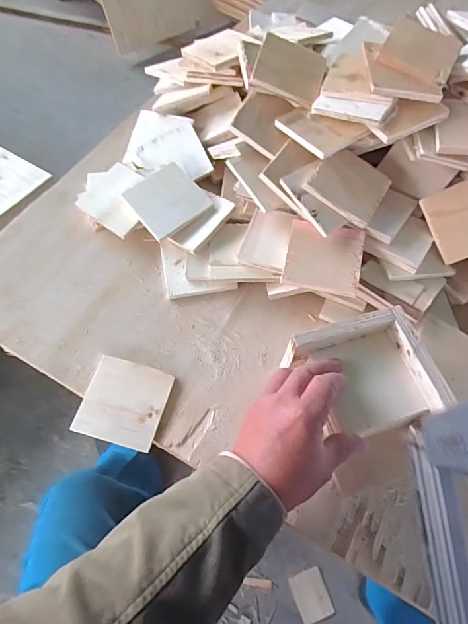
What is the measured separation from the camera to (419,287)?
1.734 ft

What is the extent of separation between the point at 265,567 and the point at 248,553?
72.4cm

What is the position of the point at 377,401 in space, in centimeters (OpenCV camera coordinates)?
(14.8, 9.2, 42.6)

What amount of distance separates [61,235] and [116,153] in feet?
0.628

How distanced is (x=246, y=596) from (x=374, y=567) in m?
0.628

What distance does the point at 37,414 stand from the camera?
120.9cm

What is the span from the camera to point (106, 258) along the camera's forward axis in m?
0.581

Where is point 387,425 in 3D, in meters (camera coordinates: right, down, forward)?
(0.154, 0.114, 0.414)

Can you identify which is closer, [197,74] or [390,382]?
[390,382]

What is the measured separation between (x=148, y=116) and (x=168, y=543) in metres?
0.614

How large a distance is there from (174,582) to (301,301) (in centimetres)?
35.3

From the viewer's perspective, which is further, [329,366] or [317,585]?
[317,585]

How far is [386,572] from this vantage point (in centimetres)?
40.6

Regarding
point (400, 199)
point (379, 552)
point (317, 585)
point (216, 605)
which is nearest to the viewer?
point (216, 605)

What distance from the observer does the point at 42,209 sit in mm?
631

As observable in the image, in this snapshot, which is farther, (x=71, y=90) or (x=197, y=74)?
(x=71, y=90)

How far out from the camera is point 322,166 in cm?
53.0

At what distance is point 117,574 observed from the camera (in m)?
0.298

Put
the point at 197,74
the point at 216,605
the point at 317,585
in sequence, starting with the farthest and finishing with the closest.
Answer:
the point at 317,585 → the point at 197,74 → the point at 216,605

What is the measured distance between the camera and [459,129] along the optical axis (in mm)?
521

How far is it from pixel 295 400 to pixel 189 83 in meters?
0.569

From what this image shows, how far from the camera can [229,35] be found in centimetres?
67.2

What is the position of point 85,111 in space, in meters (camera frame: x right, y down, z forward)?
(-0.736, -0.996, 2.045)
